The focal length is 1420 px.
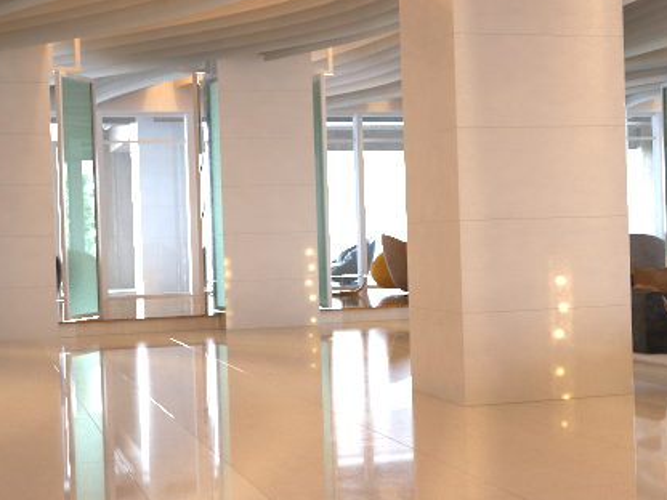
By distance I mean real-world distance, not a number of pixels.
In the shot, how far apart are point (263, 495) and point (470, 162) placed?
366cm

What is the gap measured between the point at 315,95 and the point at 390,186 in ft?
25.4

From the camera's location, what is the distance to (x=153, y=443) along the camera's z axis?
27.6 feet

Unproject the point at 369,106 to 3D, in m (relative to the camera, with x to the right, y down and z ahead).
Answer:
(0.69, -2.68, 26.68)

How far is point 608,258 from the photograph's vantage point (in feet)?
32.0

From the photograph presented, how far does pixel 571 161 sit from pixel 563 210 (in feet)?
1.14

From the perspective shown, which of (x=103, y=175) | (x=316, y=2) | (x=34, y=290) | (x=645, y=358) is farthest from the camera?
(x=103, y=175)

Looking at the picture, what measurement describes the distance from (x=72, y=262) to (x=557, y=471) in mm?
12936

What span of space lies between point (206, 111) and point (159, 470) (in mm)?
12804

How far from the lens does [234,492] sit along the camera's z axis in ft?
21.7

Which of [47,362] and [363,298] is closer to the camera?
[47,362]

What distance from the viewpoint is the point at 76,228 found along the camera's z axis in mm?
18992

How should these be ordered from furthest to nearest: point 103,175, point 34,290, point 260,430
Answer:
point 103,175 → point 34,290 → point 260,430

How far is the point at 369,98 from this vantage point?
24604mm

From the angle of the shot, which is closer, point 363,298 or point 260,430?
point 260,430

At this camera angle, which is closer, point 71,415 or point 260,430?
point 260,430

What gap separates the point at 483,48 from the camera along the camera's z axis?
31.2 feet

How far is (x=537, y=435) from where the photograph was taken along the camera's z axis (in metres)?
8.01

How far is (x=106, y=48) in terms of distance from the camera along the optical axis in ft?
64.0

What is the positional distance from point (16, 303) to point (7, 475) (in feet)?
36.9

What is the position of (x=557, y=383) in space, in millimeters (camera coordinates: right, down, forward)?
(1533, 919, 9648)

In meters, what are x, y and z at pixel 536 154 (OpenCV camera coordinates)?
(1.38, -0.65, 9.61)

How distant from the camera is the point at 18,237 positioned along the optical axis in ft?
60.6
